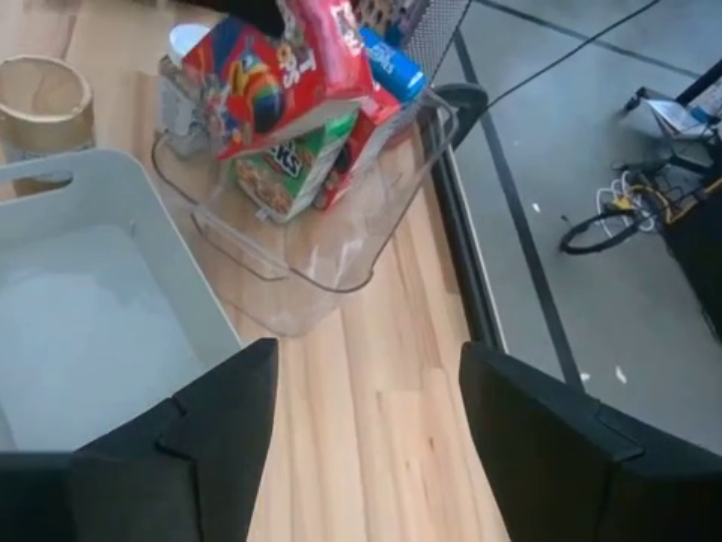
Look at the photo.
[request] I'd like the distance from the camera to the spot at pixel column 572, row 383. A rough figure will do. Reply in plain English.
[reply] The camera is 1.7m from the spot at pixel column 572, row 383.
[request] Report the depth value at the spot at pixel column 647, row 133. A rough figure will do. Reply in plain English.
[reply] Close to 2.7m.
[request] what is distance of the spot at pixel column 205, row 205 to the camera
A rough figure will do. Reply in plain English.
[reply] The camera is 0.4m from the spot at pixel column 205, row 205.
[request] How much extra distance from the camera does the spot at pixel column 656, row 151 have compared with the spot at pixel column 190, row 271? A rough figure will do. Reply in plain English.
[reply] 2.4m, approximately.
